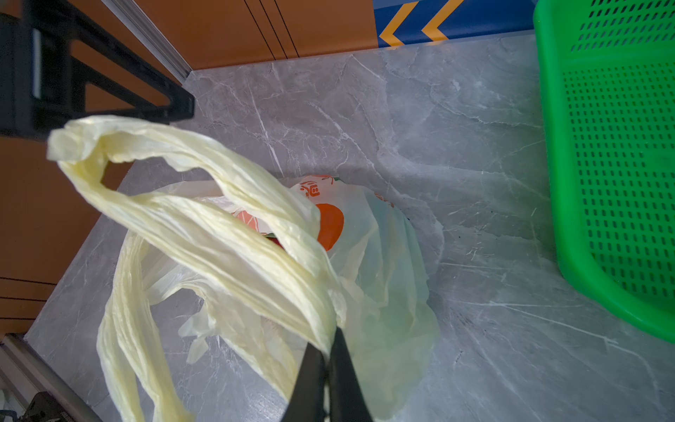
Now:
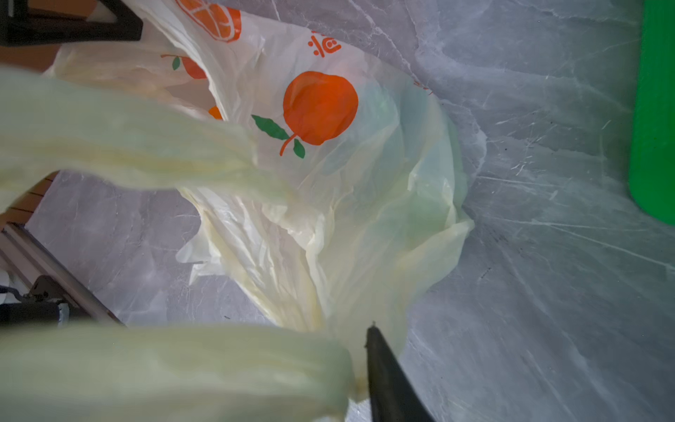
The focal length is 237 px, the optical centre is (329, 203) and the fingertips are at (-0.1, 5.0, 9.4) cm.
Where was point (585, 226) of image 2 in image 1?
[533, 305]
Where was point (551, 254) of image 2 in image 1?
[510, 333]
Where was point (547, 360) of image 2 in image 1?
out of view
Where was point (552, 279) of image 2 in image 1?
[514, 358]
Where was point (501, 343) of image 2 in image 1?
out of view
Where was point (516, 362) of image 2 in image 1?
out of view
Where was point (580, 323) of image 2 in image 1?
[545, 401]
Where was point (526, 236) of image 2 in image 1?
[488, 317]
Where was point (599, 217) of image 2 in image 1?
[542, 295]
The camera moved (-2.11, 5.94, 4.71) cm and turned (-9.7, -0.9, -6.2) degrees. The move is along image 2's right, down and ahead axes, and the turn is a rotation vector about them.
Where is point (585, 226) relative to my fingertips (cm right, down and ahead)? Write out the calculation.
In image 1: (533, 305)
Lens distortion: small
Without the rotation = (533, 305) rotated by (9.7, 0.9, 6.2) degrees = (517, 281)
Shift in x = 517 - 585 = -68 px
Pixels from centre = 517 - 329 = 188 px
Depth = (focal length × move right - pixels from centre × move ahead) / shift = (237 × (-2.11) - 188 × 4.71) / (-68) = (-500.07 - 885.48) / (-68) = -1385.55 / (-68) = 20.4 cm
Right of the camera ≈ 22.1 cm
Down from the camera ≈ 1.8 cm
Offset = (right, down, depth) - fingertips = (22.1, 1.8, 20.4) - (-0.1, 5.0, 9.4) = (22.2, -3.2, 11.0) cm
Between the fingers? no
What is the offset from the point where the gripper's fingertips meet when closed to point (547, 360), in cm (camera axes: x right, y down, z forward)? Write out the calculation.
In image 1: out of view, so can't triangulate
Depth by eye ≈ 19.3 cm
Right of the camera ≈ 17.8 cm
Down from the camera ≈ 12.0 cm
Offset = (right, down, depth) - fingertips = (17.8, 12.0, 19.3) - (-0.1, 5.0, 9.4) = (17.9, 7.0, 9.9) cm
Between the fingers? no
